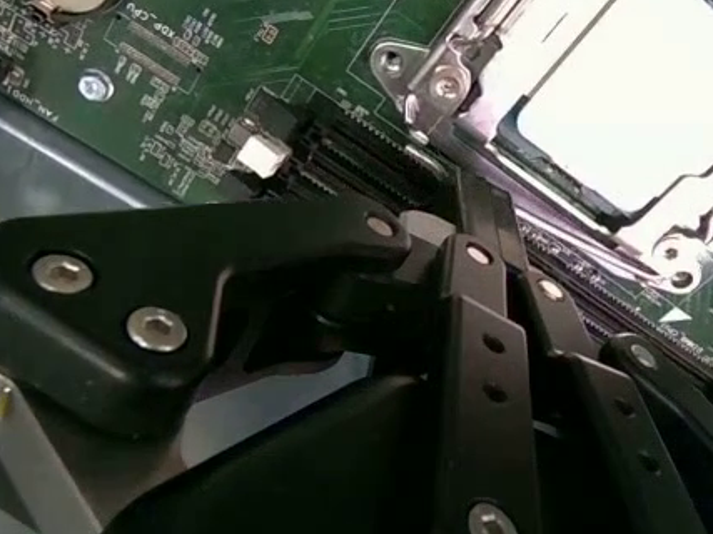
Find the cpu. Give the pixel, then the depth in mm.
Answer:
(643, 79), 135 mm

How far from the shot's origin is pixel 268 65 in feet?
0.503

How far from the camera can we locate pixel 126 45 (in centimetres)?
15.5

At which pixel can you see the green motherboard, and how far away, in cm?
(224, 42), 15.2 cm

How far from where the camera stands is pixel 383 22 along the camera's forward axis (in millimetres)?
144

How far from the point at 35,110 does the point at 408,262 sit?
0.350 ft

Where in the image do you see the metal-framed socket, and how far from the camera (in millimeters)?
(448, 82), 144 millimeters

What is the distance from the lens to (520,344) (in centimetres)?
9.7

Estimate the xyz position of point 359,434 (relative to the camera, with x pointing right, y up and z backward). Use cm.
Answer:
(0.1, -2.0, -8.0)

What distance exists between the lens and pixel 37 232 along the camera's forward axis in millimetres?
82

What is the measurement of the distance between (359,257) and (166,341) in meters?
0.041

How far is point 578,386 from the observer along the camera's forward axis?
3.77 inches

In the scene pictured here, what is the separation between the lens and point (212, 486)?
0.067 m

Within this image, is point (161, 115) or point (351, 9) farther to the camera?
point (161, 115)

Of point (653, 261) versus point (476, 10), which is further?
point (653, 261)

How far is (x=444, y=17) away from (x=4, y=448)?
0.114 metres

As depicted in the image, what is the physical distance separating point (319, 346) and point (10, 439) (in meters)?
0.048

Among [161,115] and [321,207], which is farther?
[161,115]

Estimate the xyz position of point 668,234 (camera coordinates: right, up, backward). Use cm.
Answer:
(7.7, 0.8, -15.6)

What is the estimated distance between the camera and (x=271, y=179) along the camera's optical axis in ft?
0.513
